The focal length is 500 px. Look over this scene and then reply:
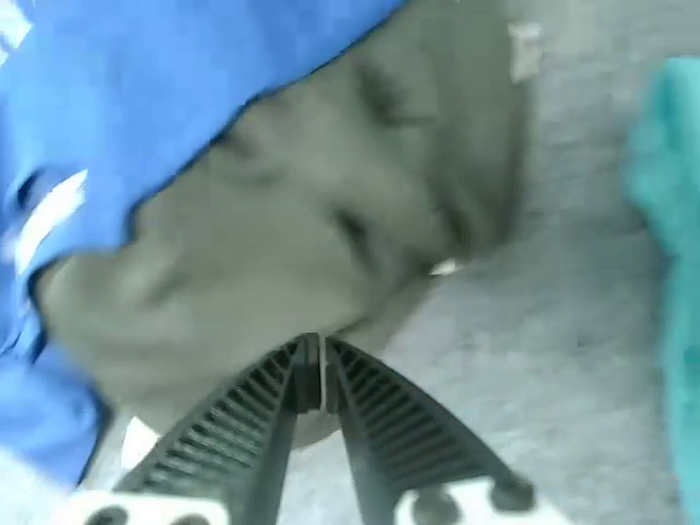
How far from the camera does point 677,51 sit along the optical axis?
17.4cm

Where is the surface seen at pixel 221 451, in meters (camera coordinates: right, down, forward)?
(-0.021, 0.034, 0.088)

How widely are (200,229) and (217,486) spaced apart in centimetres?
9.4

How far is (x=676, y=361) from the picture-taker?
6.71 inches

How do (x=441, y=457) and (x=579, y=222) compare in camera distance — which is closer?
(x=441, y=457)

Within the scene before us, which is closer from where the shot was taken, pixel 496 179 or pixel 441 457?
pixel 441 457

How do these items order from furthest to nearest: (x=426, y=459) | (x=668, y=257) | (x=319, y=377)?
(x=668, y=257) → (x=319, y=377) → (x=426, y=459)

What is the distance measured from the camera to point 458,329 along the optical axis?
19.2cm

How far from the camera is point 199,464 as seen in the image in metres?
0.085

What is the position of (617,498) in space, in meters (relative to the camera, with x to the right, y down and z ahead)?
(0.101, 0.087, 0.180)

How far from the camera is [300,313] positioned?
0.524 feet

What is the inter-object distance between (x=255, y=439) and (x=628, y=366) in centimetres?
14.8

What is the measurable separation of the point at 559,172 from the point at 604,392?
81 millimetres

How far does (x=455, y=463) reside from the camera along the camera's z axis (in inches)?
3.32

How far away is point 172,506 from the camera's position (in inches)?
2.85

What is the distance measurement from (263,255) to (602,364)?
128 mm

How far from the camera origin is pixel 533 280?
0.608 ft

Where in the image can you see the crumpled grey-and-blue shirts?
(327, 186)
